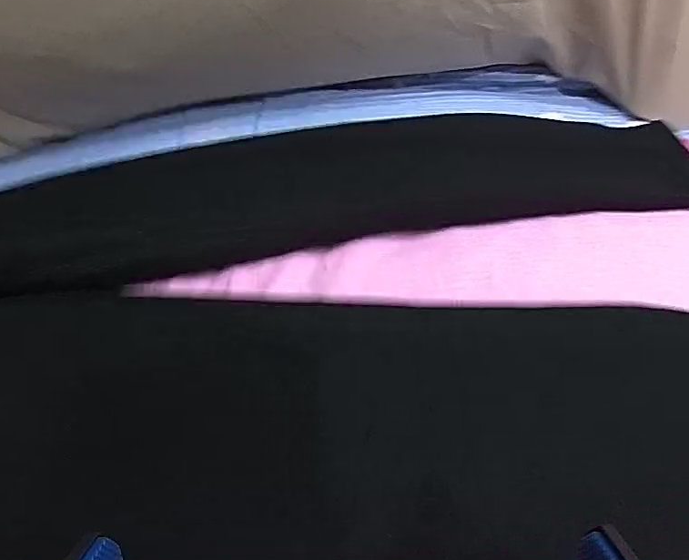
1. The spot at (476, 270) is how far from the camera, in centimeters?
About 28.6 centimeters from the camera.
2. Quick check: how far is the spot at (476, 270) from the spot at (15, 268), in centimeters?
I get 25.6 centimeters.
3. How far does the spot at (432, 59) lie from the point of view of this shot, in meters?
I'd say 0.468 meters.
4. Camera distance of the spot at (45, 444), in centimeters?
That's 19.8 centimeters.
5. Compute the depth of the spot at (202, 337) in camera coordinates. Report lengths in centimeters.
Estimated at 24.4 centimeters.
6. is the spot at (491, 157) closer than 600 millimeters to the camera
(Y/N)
Y.
